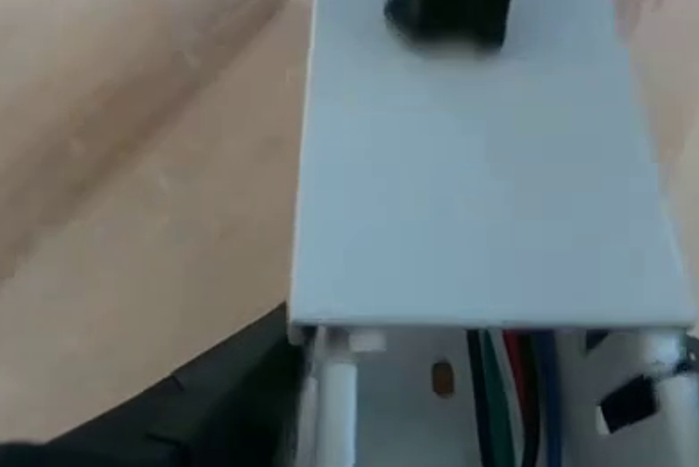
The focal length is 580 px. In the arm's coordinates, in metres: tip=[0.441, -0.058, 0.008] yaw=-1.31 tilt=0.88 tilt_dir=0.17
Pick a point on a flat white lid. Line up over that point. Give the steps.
Flat white lid: pixel (481, 174)
Spot straight below the gripper: (458, 330)
Gap right in the picture ≈ -0.004 m
Gap up in the picture ≈ 0.007 m
Picture right, in the arm's axes = (cos(yaw), sin(yaw)) = (cos(-1.31), sin(-1.31)) = (0.258, -0.966)
Picture up, in the arm's axes = (-sin(yaw), cos(yaw)) = (0.966, 0.258)
Move = gap right × picture right + gap up × picture up = -0.004 × (0.258, -0.966) + 0.007 × (0.966, 0.258) = (0.006, 0.006) m
Goal = tip + move = (0.441, -0.058) + (0.006, 0.006) = (0.447, -0.052) m
Distance to move = √(0.006² + 0.006²) = 0.008 m
Lined up before moving (within 0.02 m)? 0.008 < 0.02, so yes
